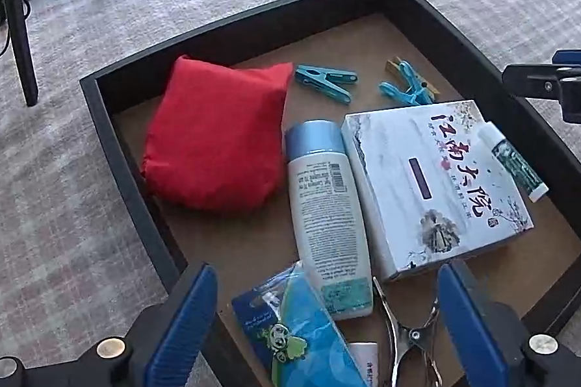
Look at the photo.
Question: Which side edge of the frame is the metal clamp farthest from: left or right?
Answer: left

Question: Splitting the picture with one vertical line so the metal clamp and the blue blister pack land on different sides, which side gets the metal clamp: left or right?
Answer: right

